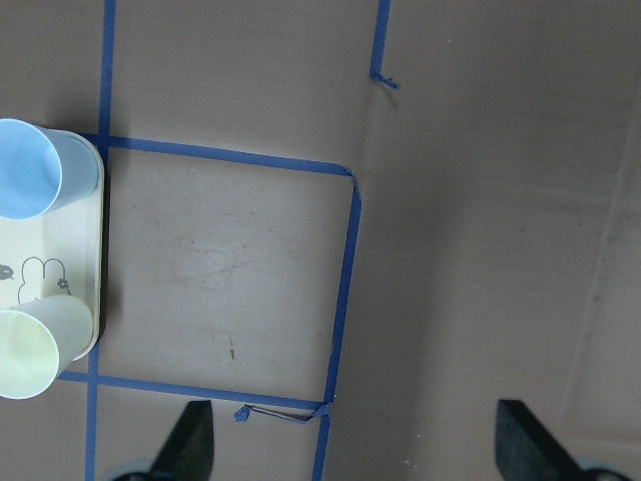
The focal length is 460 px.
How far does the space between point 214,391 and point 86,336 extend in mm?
134

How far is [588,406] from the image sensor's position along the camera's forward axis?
1.550 ft

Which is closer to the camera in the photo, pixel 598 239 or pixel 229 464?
pixel 598 239

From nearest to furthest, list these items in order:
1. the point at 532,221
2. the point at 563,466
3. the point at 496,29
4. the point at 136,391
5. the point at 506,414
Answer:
the point at 563,466 < the point at 506,414 < the point at 496,29 < the point at 532,221 < the point at 136,391

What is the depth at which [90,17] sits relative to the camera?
1.348ft

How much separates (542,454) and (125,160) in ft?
1.375

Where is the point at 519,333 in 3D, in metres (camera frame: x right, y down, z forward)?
(0.194, 0.090, 0.459)

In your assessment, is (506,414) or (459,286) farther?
(459,286)

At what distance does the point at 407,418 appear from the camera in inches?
18.77

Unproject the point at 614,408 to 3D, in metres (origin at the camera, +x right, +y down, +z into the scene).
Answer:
(0.298, 0.170, 0.473)

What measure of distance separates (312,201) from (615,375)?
35.0 centimetres

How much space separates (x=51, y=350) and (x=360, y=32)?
16.71 inches

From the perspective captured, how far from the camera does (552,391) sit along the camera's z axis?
47.0 cm

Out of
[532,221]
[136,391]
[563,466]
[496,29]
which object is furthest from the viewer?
[136,391]

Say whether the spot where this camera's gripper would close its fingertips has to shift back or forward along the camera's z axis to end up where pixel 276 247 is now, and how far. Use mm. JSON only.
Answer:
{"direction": "forward", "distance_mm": 286}

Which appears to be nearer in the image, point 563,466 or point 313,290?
point 563,466

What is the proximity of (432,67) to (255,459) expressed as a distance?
42.5cm

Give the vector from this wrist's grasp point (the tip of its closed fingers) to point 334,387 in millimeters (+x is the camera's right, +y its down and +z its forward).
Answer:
(-1, 89, 311)

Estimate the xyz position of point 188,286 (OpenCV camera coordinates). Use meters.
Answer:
(-0.131, 0.043, 0.454)

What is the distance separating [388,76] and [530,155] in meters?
0.150

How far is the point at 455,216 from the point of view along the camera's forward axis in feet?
1.440

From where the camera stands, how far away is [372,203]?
43.8 cm

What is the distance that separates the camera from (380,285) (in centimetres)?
45.2

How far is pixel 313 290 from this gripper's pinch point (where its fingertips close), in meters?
0.294

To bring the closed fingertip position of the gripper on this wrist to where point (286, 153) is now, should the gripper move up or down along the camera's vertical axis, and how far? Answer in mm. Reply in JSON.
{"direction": "up", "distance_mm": 140}

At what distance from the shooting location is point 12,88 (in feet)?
1.391

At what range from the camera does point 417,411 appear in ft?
1.559
